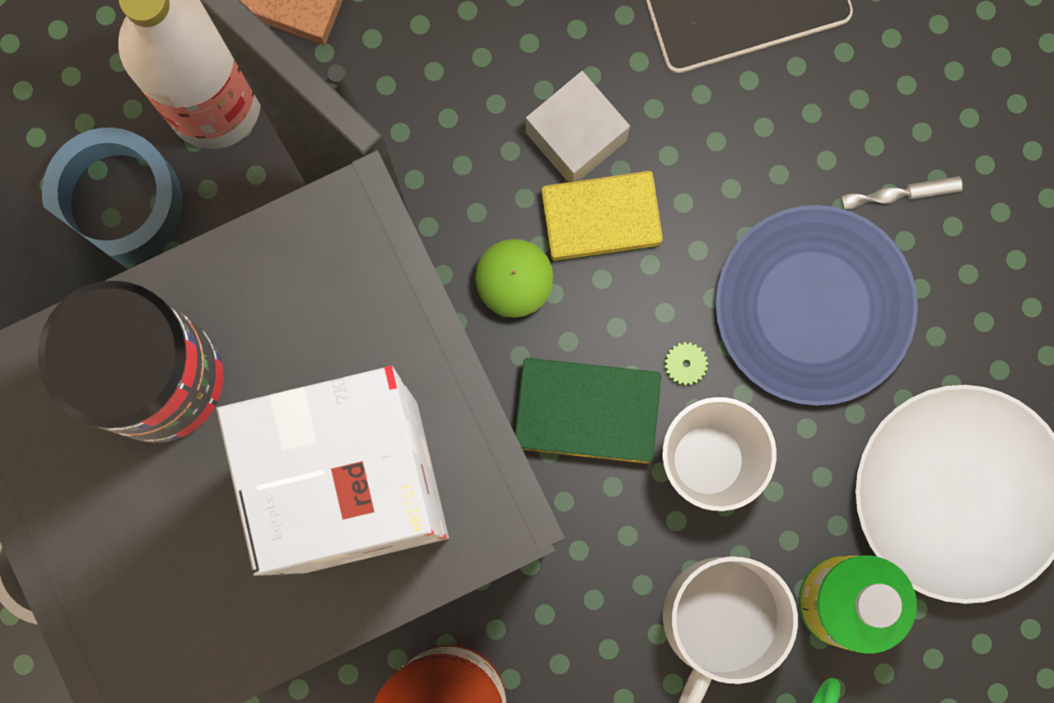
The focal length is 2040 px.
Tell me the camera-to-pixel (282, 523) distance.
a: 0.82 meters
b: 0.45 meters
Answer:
a
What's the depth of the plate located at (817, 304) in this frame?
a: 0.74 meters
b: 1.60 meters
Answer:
b
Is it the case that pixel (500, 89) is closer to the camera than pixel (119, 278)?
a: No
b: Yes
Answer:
a
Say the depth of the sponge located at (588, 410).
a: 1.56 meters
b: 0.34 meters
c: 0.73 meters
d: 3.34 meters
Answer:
a
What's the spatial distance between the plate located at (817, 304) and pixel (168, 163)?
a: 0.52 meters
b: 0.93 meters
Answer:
a
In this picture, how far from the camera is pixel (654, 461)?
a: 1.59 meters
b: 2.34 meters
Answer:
a
